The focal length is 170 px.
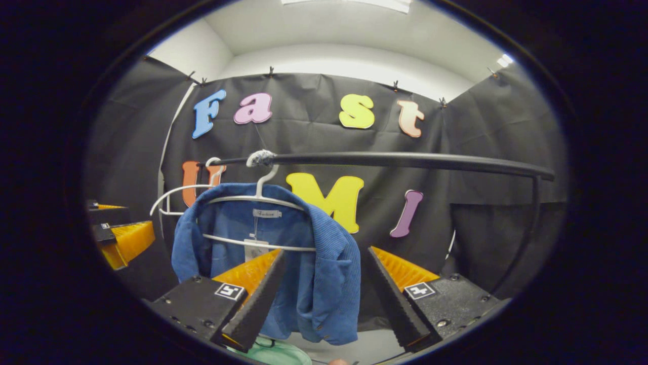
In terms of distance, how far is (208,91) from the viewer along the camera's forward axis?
26.06 inches

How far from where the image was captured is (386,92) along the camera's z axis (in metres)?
0.79

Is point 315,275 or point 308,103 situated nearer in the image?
point 315,275

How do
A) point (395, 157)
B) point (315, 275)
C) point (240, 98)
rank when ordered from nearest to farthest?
point (395, 157)
point (315, 275)
point (240, 98)

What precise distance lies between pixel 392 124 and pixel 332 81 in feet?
1.46

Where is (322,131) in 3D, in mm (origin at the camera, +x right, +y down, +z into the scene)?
(-12, -293, 726)

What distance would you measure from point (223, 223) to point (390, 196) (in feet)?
2.42

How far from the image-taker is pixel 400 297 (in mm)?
65

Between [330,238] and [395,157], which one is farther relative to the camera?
[330,238]

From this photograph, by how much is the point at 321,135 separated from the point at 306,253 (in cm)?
60.8

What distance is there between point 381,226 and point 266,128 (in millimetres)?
784

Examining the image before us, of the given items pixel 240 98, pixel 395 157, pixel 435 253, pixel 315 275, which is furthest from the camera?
pixel 435 253

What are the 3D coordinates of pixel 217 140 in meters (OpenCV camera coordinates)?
(-0.525, -0.252, 0.644)

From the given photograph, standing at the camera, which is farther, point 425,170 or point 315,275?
point 425,170

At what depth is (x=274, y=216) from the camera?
26.8 cm

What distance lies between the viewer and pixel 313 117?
727 mm

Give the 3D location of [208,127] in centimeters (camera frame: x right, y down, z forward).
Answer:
(-60.9, -34.7, 63.5)

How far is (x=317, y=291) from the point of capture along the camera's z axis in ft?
0.74

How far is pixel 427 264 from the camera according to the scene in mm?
798

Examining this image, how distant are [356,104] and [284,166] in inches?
20.90

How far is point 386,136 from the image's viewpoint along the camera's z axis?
0.77 metres

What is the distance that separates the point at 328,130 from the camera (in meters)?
0.73

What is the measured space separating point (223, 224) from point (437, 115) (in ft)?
4.32
